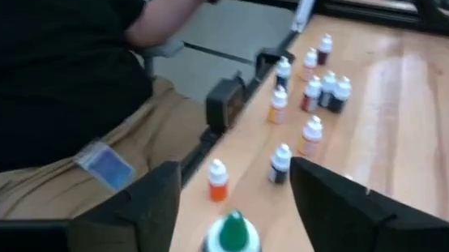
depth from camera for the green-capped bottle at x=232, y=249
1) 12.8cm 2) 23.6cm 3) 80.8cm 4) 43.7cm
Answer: 1) 12.8cm
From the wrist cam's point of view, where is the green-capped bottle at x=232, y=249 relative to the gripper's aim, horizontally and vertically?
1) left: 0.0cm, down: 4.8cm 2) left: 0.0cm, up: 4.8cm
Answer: 1) left: 0.0cm, down: 4.8cm
